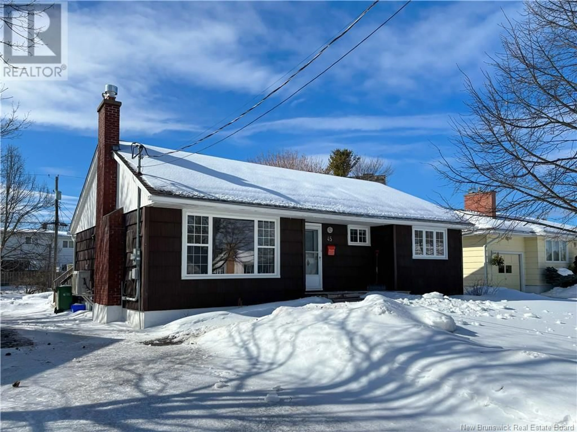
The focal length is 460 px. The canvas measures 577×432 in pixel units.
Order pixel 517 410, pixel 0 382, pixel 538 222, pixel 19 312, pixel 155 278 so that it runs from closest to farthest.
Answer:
pixel 517 410
pixel 0 382
pixel 538 222
pixel 155 278
pixel 19 312

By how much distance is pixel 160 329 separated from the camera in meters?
11.0

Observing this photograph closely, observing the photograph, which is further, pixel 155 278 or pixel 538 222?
pixel 155 278

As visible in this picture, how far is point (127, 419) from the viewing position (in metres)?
4.73

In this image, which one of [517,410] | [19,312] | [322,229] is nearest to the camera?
[517,410]

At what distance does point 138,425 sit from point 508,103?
270 inches

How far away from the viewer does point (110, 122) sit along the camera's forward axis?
545 inches

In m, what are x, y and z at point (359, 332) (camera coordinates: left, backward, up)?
(-1.08, -6.96, -1.77)

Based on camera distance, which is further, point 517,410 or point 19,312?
point 19,312

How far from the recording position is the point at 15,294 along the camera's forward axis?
2931cm

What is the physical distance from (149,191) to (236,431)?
7610 millimetres

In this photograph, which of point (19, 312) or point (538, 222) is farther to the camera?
point (19, 312)

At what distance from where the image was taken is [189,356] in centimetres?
780

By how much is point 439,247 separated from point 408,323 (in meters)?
11.2

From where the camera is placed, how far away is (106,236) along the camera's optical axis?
43.6ft

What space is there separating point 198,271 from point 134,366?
5.13m

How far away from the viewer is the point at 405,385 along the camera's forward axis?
18.1ft

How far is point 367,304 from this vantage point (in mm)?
8656

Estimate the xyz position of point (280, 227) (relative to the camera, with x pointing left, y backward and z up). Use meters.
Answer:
(0.25, -13.78, -0.34)

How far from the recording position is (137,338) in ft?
32.9

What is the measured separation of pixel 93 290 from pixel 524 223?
501 inches

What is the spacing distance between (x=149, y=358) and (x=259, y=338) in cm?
188

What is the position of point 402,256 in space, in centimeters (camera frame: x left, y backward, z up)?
(-405, -1638, -144)
